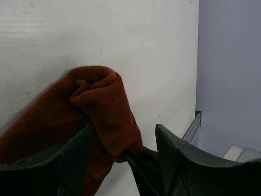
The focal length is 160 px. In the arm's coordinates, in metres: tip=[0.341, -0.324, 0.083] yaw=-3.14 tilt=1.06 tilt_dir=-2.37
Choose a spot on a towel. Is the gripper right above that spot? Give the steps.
Towel: at (102, 101)
Spot straight below the gripper: (105, 120)
Offset right in the picture ≈ -0.005 m
Offset up in the picture ≈ 0.020 m
Picture right, in the arm's axes = (cos(yaw), sin(yaw)) = (cos(-3.14), sin(-3.14)) = (-1.000, -0.002)
Picture up, in the arm's axes = (-sin(yaw), cos(yaw)) = (0.002, -1.000)
Move = offset right · picture right + offset up · picture up = -0.005 · (-1.000, -0.002) + 0.020 · (0.002, -1.000) = (0.005, -0.020) m
Goal = tip + move = (0.341, -0.324) + (0.005, -0.020) = (0.346, -0.344) m
Distance to move = √(0.005² + (-0.020)²) = 0.021 m
Lined up (within 0.02 m)? 0.021 ≥ 0.02, so no
